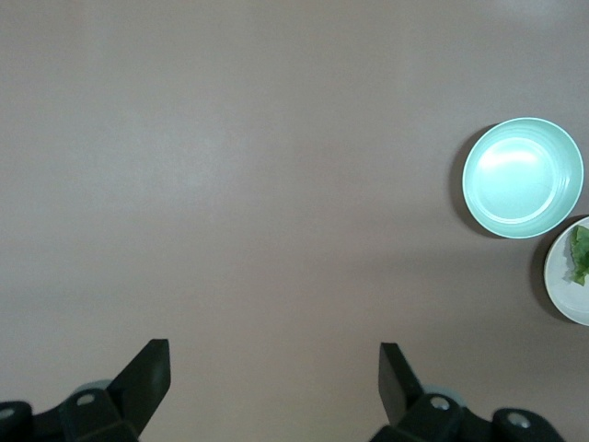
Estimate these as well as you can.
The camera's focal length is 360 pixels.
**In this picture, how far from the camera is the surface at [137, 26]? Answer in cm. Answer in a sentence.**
The surface at [137, 26] has a depth from the camera of 58.8cm.

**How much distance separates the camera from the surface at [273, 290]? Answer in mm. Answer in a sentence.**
From the viewpoint of this photo, the surface at [273, 290] is 639mm away.

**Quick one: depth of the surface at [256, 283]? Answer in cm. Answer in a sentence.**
The surface at [256, 283] sits 63.8cm from the camera.

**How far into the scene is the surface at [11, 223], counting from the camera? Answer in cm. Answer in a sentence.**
The range from the camera to the surface at [11, 223] is 63.2cm.

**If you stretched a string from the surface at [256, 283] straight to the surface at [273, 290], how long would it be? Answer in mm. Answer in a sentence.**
The distance separating the surface at [256, 283] and the surface at [273, 290] is roughly 34mm.

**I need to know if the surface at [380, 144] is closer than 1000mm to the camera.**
Yes

